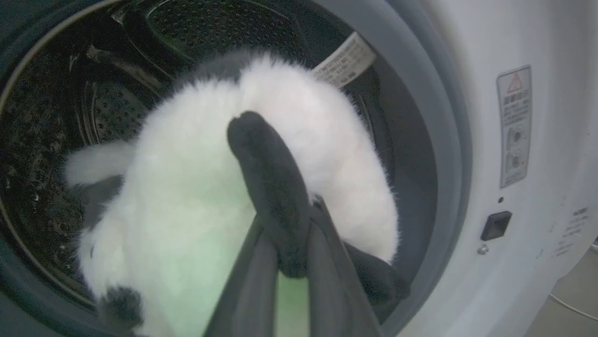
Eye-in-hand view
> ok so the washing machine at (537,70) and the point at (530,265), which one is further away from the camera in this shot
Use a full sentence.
Between the point at (530,265) and the washing machine at (537,70), the one that lies farther from the camera is the point at (530,265).
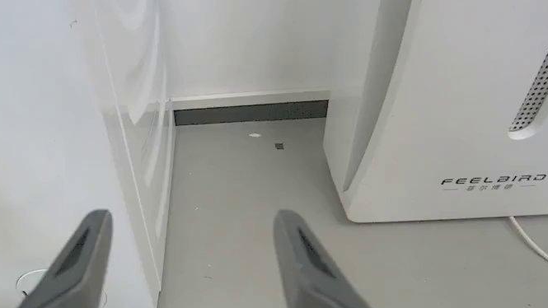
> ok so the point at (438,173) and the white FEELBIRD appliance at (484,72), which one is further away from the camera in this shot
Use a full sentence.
Between the white FEELBIRD appliance at (484,72) and the point at (438,173), the one that lies farther from the camera is the point at (438,173).
